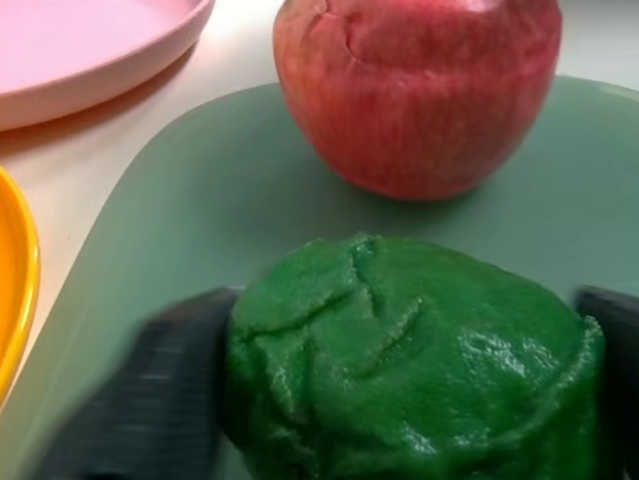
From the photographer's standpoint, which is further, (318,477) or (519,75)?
(519,75)

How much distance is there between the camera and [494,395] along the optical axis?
0.219 feet

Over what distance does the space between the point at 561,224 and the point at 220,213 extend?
0.10 metres

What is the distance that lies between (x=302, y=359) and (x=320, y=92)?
8.1 cm

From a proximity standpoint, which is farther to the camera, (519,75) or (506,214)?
(506,214)

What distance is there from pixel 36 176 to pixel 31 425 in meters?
0.10

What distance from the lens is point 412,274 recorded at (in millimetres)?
83

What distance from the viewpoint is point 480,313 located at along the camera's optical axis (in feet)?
0.25

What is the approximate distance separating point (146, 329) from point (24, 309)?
0.07 meters

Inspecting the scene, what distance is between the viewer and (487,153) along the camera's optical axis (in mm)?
142

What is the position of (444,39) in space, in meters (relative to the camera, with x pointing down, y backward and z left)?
(-0.044, -0.121, -0.028)

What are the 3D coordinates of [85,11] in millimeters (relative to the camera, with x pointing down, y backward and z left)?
(-114, -285, 116)

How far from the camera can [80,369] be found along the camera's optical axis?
13.4cm

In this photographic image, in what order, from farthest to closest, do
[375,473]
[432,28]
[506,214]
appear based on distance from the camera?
1. [506,214]
2. [432,28]
3. [375,473]

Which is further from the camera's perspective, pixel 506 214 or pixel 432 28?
pixel 506 214

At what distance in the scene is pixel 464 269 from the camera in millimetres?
85

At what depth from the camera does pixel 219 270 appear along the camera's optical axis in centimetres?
15.5

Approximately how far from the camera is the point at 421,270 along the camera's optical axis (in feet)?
0.28

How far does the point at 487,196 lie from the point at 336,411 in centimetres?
11.6

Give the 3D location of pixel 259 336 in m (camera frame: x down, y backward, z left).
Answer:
(0.014, -0.082, 0.009)

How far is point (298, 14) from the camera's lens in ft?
0.46

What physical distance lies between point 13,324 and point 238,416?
0.265 feet

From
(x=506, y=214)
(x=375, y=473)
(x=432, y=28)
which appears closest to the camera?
(x=375, y=473)
